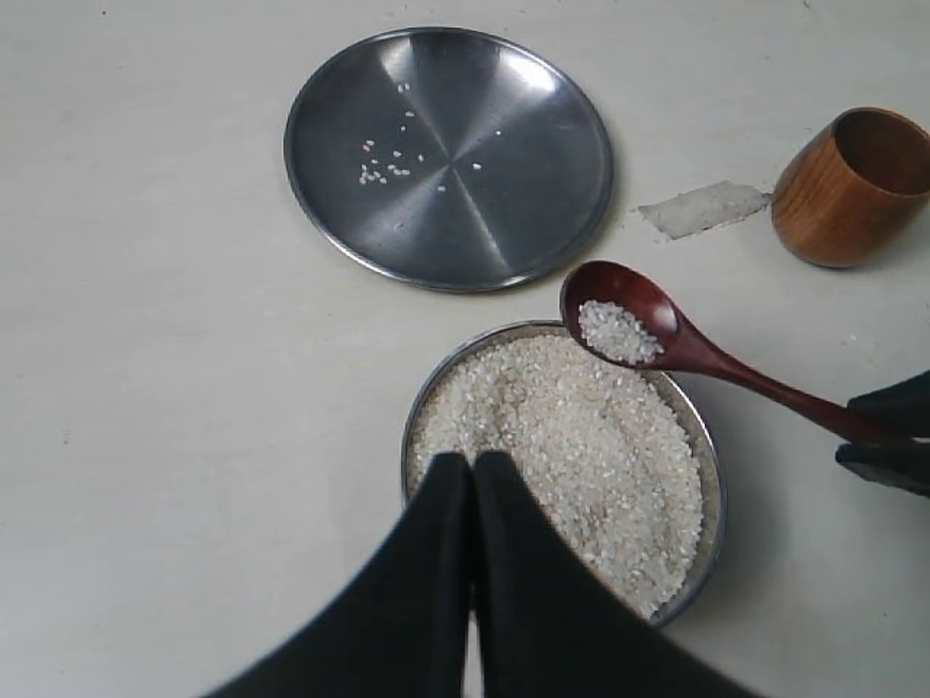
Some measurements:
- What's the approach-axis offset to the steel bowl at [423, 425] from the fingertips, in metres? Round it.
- Roughly 0.17 metres ahead of the tips.
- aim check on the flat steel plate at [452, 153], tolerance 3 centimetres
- Yes.
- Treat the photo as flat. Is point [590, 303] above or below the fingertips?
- Point [590, 303] appears above the fingertips in the photo.
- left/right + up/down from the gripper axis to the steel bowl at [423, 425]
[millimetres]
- The in-plane displacement from the gripper axis to the steel bowl at [423, 425] amounts to 18 millimetres to the left and 79 millimetres down.
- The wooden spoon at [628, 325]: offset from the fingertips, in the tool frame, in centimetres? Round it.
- In the tool frame, the offset from the fingertips to the wooden spoon at [628, 325] is 7 centimetres to the right, 5 centimetres down and 20 centimetres forward.
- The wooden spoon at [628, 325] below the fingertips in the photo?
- No.
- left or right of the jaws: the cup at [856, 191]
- My answer: right.
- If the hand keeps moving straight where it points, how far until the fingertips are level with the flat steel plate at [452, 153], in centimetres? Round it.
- 36 centimetres forward.
